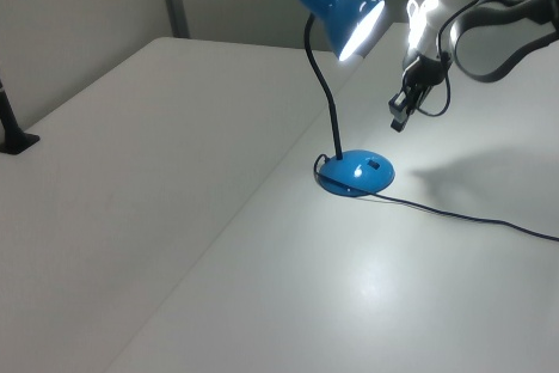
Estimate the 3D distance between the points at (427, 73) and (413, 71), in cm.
2.2
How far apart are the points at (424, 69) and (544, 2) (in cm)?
26.4
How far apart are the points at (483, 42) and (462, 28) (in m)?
0.04
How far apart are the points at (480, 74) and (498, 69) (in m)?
0.03
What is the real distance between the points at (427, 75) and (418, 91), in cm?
4.6
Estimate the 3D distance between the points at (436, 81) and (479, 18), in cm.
21.1
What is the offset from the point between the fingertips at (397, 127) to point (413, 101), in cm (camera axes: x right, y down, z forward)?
2.3, -3.4, -7.3
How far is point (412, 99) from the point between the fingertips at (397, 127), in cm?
8.7
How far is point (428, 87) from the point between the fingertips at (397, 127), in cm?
10.3
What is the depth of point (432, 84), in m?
1.16
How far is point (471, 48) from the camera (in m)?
0.97
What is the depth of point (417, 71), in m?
1.15
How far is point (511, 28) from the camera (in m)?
0.94
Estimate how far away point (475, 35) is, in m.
0.96
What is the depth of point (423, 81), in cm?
115.5
